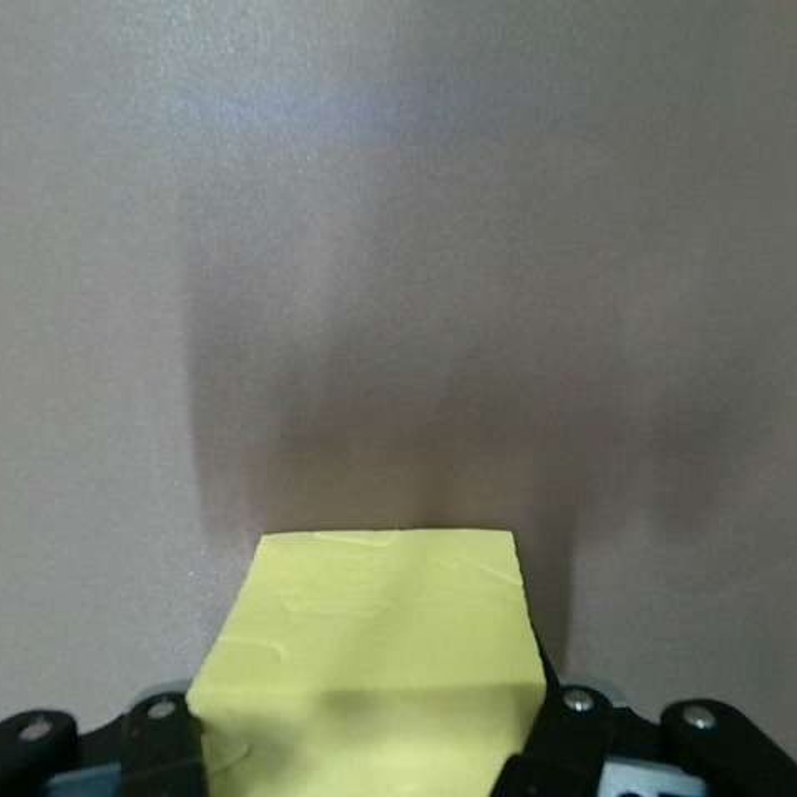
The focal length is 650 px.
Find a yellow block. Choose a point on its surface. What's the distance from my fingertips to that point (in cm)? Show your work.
Where the fingertips would meet: at (388, 635), depth ≈ 16.4 cm
Yellow block: at (372, 664), depth ≈ 11.3 cm
Ahead = object depth - fingertip depth = 11.3 - 16.4 = -5.1 cm
Right of the fingertips ≈ 0.1 cm
Down from the fingertips ≈ -1.3 cm
Distance = √(ahead² + right² + down²) = √((-5.1)² + 0.1² + (-1.3)²) = 5.3 cm
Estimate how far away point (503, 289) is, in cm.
15.2
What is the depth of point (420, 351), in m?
0.155
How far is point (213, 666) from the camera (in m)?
0.112
